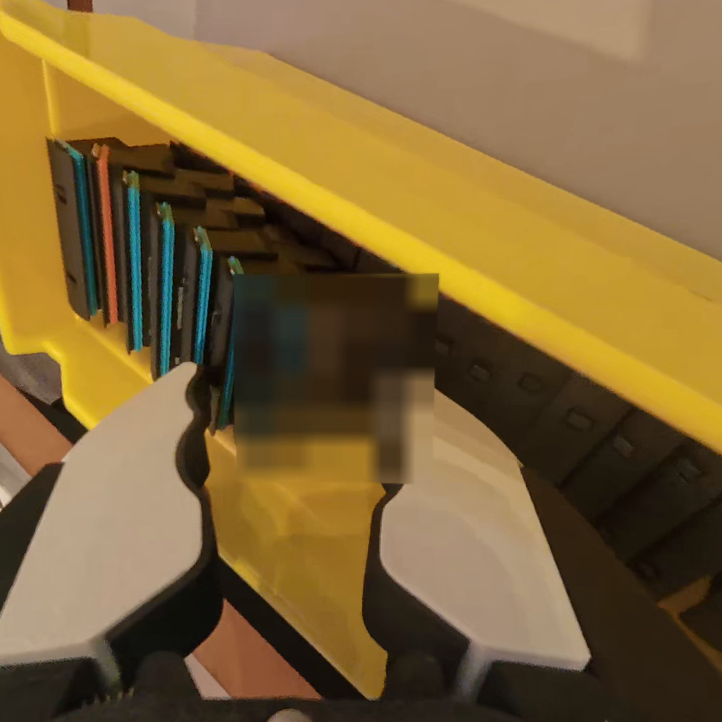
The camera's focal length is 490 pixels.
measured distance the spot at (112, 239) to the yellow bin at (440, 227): 11.1 centimetres
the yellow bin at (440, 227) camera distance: 7.1 centimetres
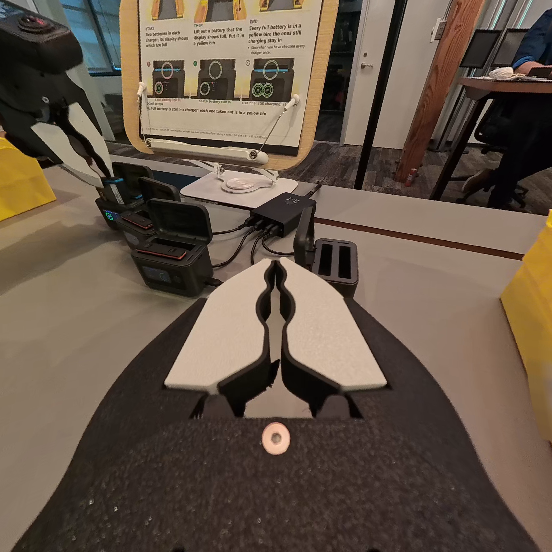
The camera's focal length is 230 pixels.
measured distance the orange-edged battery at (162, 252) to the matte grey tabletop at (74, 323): 11.9 centimetres
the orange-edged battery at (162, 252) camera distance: 24.6 centimetres
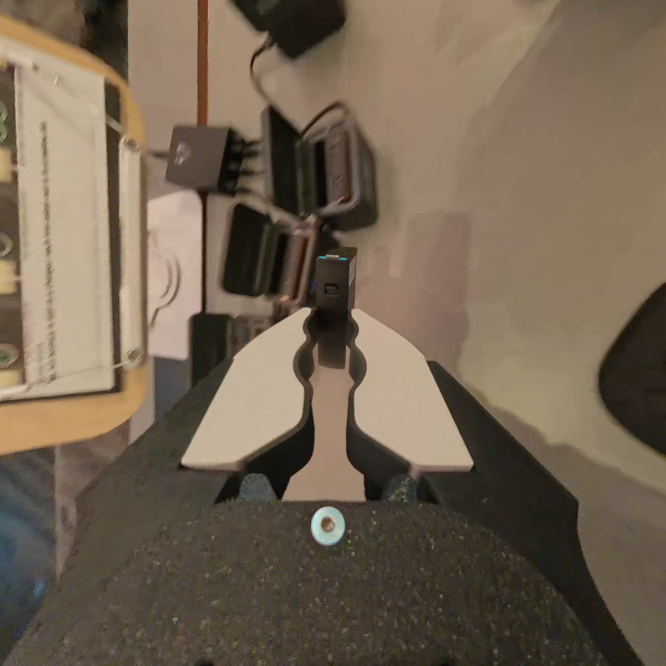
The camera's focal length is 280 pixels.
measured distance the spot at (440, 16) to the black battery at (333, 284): 28.1 centimetres
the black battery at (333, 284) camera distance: 12.1 centimetres
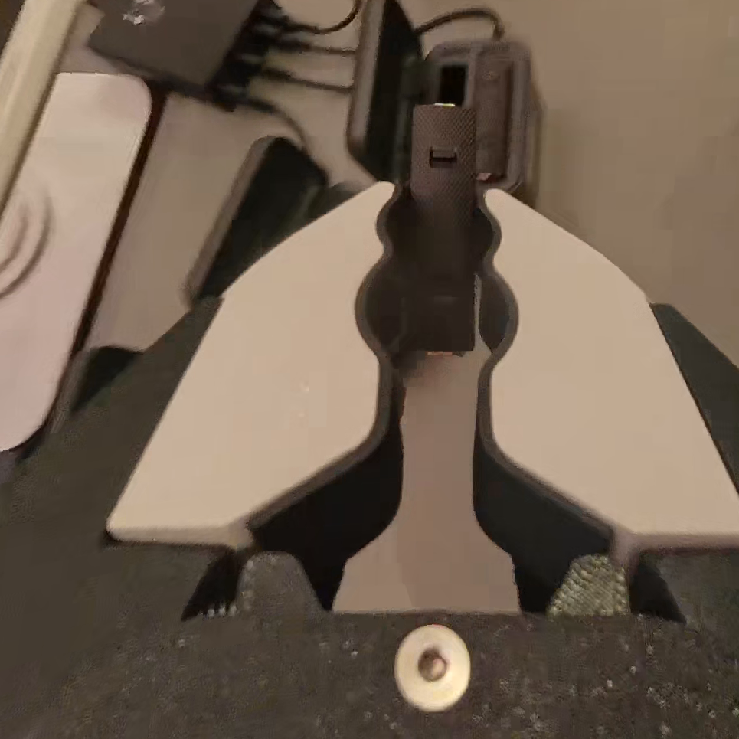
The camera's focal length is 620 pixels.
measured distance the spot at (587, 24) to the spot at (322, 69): 14.8 centimetres
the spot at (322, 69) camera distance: 33.0 centimetres
